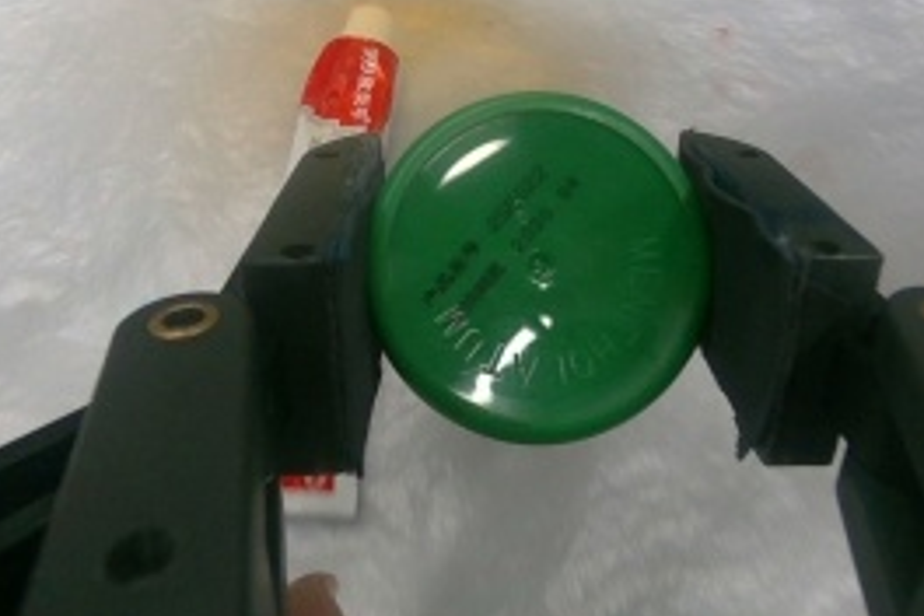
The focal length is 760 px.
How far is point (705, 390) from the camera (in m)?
0.157
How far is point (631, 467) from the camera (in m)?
0.146
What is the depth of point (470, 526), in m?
0.138
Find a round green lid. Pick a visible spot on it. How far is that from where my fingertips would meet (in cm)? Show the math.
Where the fingertips would meet: pixel (524, 213), depth ≈ 10.8 cm
Round green lid: pixel (540, 260), depth ≈ 8.2 cm
Ahead = object depth - fingertip depth = 8.2 - 10.8 = -2.6 cm
Right of the fingertips ≈ 0.1 cm
Down from the fingertips ≈ 0.6 cm
Straight-line distance = √(ahead² + right² + down²) = √((-2.6)² + 0.1² + 0.6²) = 2.7 cm
